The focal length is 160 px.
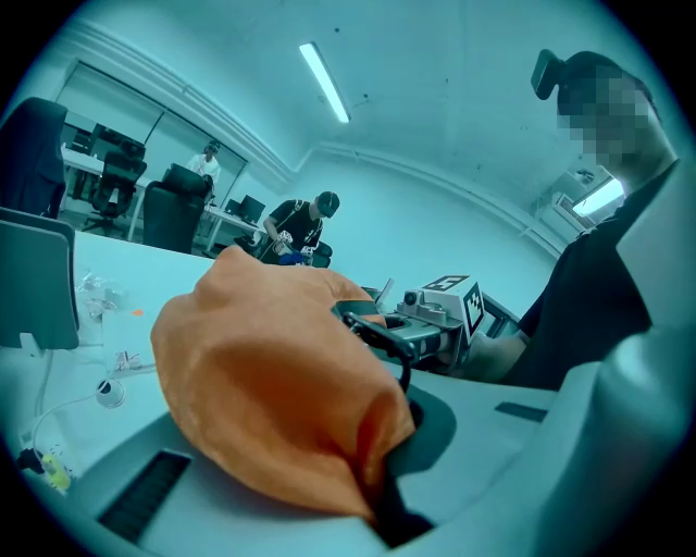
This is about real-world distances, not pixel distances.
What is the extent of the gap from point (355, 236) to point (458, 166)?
1.96 meters

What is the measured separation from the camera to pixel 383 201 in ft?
7.76

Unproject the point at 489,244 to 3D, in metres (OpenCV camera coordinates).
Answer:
(1.999, -0.477, 1.867)

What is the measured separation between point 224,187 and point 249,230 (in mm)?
998

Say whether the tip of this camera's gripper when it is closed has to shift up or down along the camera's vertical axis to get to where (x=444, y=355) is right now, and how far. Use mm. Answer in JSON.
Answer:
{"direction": "down", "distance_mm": 37}

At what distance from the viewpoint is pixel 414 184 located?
224.1cm

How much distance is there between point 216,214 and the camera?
202.7cm

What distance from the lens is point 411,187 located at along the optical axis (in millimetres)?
2252

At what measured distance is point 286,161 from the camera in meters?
2.55

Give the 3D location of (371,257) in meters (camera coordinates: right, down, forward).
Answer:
(0.343, -0.302, 2.351)

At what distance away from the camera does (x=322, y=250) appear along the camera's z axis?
7.344 feet

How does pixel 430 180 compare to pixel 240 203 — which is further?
pixel 240 203

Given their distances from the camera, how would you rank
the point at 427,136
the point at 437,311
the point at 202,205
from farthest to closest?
the point at 427,136
the point at 202,205
the point at 437,311

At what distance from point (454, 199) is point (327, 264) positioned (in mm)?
2109

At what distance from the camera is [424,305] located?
19.6 cm

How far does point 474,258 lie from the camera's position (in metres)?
1.93

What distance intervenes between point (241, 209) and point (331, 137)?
2219 mm

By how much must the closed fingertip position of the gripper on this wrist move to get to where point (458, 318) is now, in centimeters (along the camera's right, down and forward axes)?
(11.8, -0.8, 5.5)

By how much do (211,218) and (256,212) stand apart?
2.802 ft

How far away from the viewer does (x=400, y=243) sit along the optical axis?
224.6cm

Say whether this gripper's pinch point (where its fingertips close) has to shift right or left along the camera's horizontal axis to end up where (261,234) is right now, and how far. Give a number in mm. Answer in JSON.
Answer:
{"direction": "left", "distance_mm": 1497}

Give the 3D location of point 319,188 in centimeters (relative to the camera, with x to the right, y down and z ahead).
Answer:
(-51.1, -160.9, 272.4)

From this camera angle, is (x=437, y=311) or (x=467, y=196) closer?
(x=437, y=311)

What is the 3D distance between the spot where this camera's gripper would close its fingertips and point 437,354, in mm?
117

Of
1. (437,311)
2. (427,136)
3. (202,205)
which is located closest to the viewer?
(437,311)

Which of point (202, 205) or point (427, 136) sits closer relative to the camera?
point (202, 205)

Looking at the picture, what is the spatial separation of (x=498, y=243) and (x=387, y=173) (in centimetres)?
199.6
